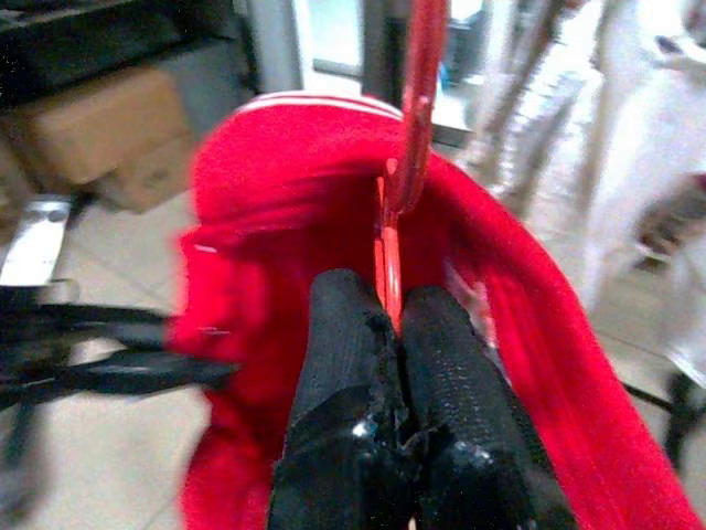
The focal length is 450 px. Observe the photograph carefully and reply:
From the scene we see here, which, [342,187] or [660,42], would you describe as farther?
[660,42]

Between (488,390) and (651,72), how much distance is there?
64.9 centimetres

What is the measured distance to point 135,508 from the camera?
855mm

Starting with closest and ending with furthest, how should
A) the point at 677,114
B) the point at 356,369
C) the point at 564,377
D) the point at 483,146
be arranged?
the point at 356,369, the point at 564,377, the point at 677,114, the point at 483,146

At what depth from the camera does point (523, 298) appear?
11.0cm

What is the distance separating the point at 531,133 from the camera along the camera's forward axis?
1.865 ft

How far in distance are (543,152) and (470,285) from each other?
53.4cm

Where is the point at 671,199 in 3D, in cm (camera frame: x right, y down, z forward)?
(38.1, -6.9, 52.9)

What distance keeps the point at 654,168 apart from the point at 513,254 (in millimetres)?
572

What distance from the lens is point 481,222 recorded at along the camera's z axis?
0.103m

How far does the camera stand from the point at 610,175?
60.5 cm

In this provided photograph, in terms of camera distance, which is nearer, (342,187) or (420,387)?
(420,387)

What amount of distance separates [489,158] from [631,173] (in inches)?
7.62

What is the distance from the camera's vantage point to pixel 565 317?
10.5 cm

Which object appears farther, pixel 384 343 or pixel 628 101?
pixel 628 101

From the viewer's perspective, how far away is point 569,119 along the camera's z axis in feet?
1.758

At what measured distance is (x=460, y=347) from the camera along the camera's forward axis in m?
0.068

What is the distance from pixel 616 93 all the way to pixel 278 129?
2.067 ft

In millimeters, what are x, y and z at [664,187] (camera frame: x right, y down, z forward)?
(380, -85, 538)

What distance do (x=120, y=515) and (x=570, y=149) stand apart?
0.992 metres

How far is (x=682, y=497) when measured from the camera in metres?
0.091

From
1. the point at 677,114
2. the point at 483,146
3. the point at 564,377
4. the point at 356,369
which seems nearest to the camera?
the point at 356,369

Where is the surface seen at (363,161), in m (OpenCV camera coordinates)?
(0.003, -0.021, 0.099)
